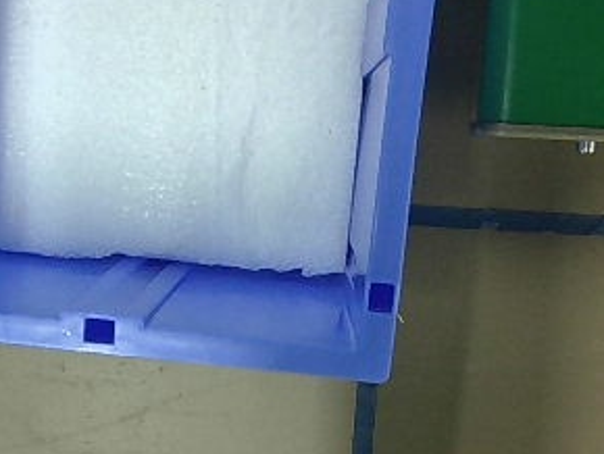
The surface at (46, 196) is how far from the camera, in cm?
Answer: Around 42.4 centimeters
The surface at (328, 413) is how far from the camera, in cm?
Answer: Around 47.2 centimeters
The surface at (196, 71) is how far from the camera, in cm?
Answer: Around 41.9 centimeters
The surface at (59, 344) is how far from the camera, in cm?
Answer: Around 32.3 centimeters
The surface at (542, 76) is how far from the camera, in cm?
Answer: Around 37.8 centimeters
